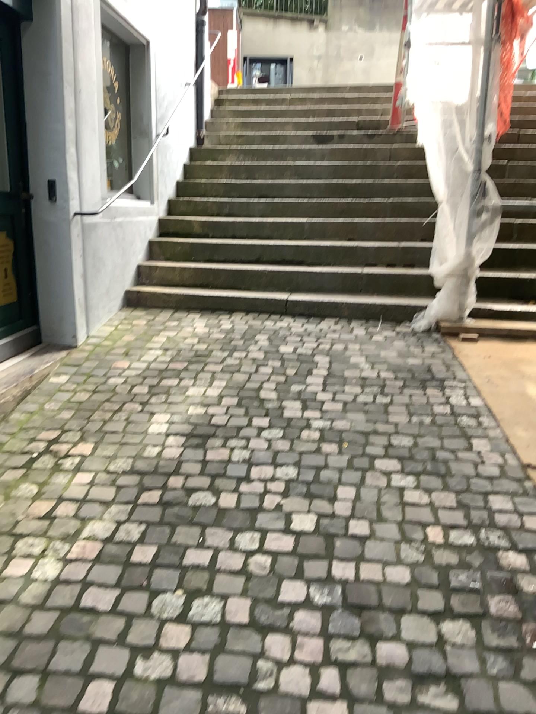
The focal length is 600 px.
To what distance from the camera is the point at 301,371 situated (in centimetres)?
335

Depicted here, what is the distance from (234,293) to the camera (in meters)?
4.57

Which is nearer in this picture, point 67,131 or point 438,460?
point 438,460

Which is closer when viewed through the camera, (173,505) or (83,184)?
(173,505)

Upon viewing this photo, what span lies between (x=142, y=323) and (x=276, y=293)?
1069 millimetres

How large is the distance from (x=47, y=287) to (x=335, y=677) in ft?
9.28

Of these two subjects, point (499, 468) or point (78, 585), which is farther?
point (499, 468)

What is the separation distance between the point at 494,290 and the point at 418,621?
3143 millimetres

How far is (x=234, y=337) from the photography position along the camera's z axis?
384cm

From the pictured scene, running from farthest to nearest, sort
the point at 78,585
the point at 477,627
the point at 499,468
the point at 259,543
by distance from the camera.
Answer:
the point at 499,468, the point at 259,543, the point at 78,585, the point at 477,627

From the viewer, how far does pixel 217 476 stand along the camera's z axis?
2.39 meters

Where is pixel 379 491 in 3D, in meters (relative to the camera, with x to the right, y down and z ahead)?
(0.43, 0.55, 2.29)

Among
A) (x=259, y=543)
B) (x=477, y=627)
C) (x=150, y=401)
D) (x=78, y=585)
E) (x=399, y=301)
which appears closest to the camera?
(x=477, y=627)

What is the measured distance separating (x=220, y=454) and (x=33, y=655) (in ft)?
3.62

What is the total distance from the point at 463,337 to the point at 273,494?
1988 millimetres

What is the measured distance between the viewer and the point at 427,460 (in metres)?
2.48

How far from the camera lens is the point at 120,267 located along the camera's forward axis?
4.36 m

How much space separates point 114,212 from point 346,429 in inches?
94.8

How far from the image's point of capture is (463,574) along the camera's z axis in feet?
6.15

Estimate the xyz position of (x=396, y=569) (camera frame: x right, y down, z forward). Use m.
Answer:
(0.41, 0.70, 1.90)

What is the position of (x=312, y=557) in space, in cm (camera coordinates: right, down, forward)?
(15, 69, 196)

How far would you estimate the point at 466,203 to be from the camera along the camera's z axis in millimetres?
4570

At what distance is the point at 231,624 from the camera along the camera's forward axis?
1.70 meters
